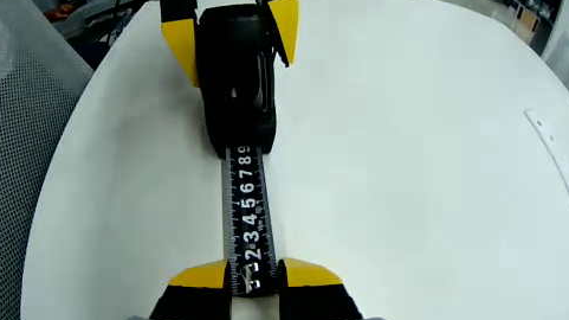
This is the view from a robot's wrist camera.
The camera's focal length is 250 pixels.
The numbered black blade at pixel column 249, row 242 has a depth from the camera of 12 centimeters.
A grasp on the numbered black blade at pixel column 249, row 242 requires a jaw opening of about 2 centimeters.
